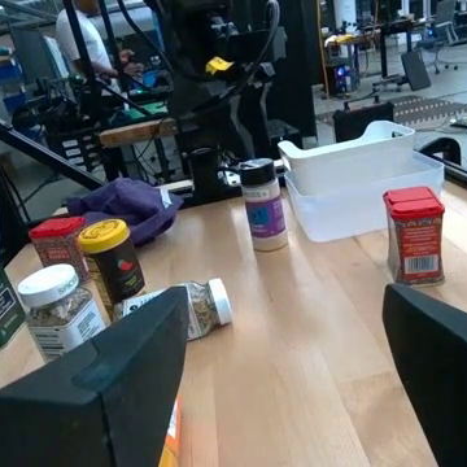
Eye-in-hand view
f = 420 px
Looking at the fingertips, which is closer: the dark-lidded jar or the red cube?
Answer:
the red cube
